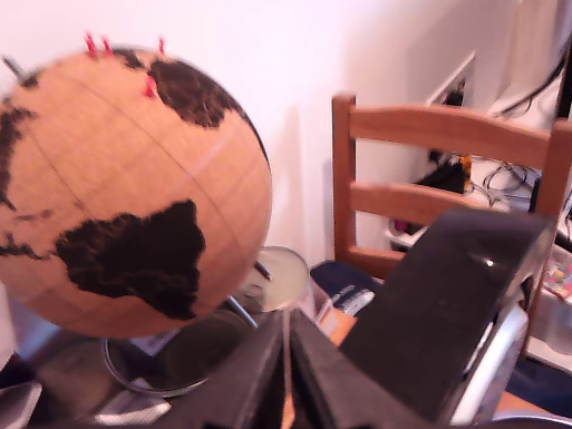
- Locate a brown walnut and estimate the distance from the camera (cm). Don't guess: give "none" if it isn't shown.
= none
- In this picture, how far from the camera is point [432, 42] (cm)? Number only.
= 112.2
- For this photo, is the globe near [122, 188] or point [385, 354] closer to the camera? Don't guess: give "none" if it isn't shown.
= point [385, 354]
